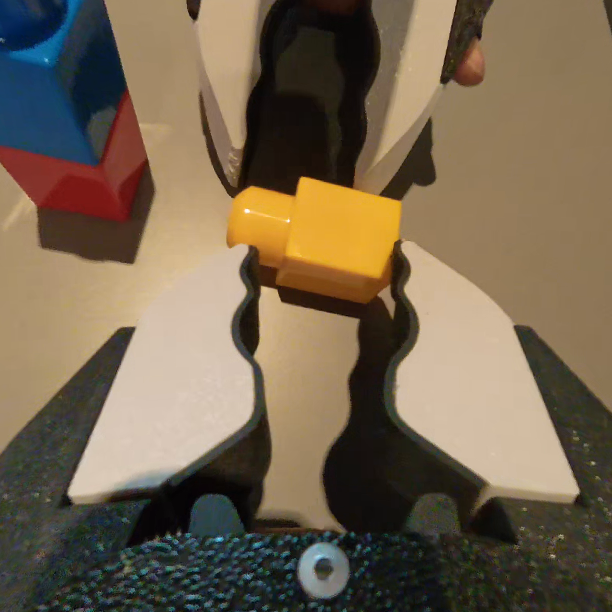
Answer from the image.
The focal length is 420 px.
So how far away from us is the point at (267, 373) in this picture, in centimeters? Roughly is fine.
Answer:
~16 centimeters
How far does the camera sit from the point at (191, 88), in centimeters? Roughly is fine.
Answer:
~18 centimeters
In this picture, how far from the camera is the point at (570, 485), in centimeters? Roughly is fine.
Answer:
~6 centimeters
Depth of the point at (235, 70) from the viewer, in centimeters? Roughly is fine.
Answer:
~14 centimeters
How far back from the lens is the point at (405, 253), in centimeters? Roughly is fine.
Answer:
~12 centimeters
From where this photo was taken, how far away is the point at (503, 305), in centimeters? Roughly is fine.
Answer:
~18 centimeters
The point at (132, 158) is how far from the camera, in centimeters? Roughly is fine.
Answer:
~15 centimeters
